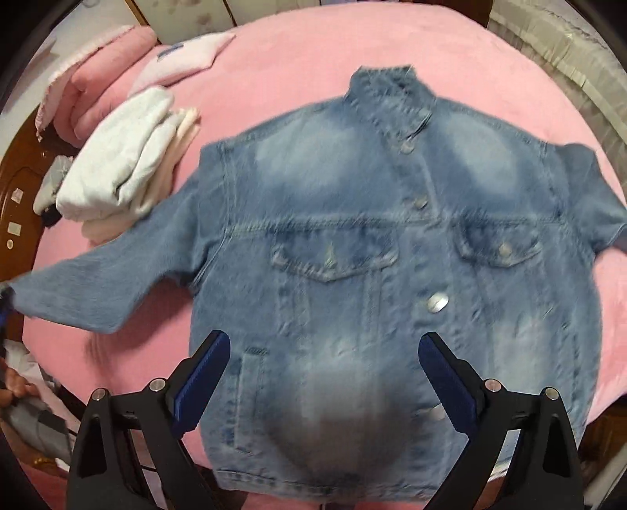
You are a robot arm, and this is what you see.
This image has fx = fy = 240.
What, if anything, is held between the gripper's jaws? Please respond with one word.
Nothing
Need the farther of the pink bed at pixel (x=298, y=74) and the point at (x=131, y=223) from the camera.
Probably the pink bed at pixel (x=298, y=74).
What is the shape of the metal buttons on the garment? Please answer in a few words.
Round and flat
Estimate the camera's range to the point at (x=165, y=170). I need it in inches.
It's roughly 15.0 inches from the lens.
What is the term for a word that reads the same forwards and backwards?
Such a word is called a palindrome.
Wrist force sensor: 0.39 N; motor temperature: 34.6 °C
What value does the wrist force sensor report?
The wrist force sensor reports 0.39 N.
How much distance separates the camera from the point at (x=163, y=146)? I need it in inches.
The camera is 14.0 inches from the point at (x=163, y=146).
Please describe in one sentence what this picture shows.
A blue denim jacket is spread out on a pink bed beneath two dark gripper arms, with folded white fabric and a small pillow lying nearby.
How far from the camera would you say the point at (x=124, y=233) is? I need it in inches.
Depth: 14.1 inches.
